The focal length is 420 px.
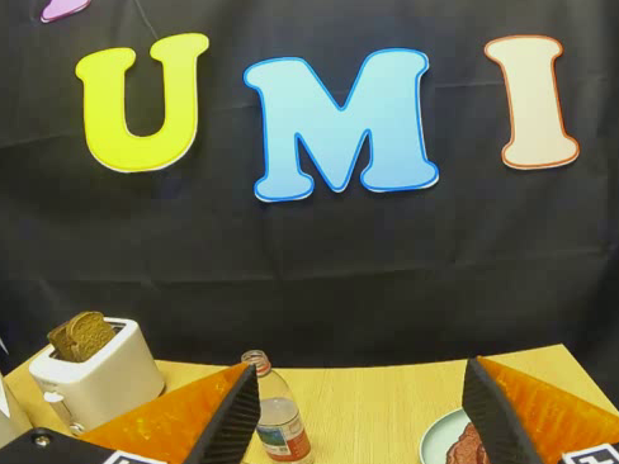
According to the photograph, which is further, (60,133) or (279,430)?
(60,133)

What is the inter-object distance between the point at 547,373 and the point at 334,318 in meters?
0.42

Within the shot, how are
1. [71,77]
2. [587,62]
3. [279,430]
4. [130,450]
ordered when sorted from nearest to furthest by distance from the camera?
[130,450]
[279,430]
[587,62]
[71,77]

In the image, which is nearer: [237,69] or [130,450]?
[130,450]

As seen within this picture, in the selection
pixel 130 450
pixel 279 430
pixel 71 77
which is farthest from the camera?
pixel 71 77

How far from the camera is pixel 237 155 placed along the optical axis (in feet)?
2.54

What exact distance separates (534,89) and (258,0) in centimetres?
59.7

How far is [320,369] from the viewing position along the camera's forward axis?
0.72 metres

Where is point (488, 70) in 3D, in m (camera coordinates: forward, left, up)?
(0.674, -0.340, 0.349)

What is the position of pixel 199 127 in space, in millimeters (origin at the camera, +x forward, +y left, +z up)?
(770, 222, 229)

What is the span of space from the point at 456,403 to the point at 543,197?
459mm

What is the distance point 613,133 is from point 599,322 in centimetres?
45.2

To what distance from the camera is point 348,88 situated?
0.73 meters

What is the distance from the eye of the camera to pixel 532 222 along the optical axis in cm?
69.8

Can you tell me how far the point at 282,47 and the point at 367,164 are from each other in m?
0.31

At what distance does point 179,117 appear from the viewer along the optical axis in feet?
2.51

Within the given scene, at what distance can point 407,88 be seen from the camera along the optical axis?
0.71 meters

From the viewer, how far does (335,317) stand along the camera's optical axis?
0.80 m

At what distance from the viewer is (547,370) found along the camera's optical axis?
57.4 cm

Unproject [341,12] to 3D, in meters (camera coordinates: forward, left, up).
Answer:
(0.700, -0.053, 0.490)

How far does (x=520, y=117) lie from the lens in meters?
0.67

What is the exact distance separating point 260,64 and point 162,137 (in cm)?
25.7

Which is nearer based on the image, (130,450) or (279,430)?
(130,450)
